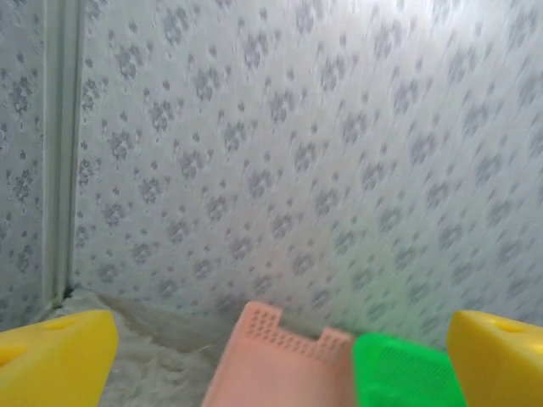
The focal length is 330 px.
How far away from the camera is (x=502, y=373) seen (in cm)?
7.2

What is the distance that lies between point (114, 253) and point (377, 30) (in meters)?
0.577

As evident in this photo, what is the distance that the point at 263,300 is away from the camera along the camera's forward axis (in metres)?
0.652

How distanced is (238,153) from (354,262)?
0.288m

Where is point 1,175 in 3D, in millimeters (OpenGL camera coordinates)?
(-357, 38, -429)

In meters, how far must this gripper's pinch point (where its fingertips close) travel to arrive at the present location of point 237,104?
0.455

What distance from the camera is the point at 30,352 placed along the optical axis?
6.8cm

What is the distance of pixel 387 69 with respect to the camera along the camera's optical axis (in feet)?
1.573

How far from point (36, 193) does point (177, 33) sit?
326mm

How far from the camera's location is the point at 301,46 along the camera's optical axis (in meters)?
0.469

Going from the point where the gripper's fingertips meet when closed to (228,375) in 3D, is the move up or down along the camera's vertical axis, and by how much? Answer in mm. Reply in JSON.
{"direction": "down", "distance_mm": 238}

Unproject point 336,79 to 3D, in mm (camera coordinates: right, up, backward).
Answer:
(89, 183, -486)

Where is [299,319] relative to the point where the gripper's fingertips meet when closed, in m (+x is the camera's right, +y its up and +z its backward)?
(0.044, -0.183, -0.535)

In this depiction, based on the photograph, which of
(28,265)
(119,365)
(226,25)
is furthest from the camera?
(28,265)

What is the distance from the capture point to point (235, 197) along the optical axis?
566 mm

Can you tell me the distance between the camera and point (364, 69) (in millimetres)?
480

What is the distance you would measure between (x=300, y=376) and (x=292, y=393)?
37mm

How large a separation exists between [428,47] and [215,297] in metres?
0.555

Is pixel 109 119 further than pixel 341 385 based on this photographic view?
No

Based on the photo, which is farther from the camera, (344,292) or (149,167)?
(344,292)

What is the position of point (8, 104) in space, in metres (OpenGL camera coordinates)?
(-0.334, 0.124, -0.410)

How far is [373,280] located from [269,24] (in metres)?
0.469

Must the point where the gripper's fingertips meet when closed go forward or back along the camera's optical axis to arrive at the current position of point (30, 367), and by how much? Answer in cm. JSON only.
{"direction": "back", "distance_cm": 2.9}

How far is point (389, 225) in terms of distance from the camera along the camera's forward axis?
22.86 inches

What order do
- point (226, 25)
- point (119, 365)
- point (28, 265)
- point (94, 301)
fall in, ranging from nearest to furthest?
point (226, 25)
point (119, 365)
point (28, 265)
point (94, 301)

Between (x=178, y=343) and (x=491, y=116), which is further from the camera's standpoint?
(x=178, y=343)

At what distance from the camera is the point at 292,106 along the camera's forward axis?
0.503 meters
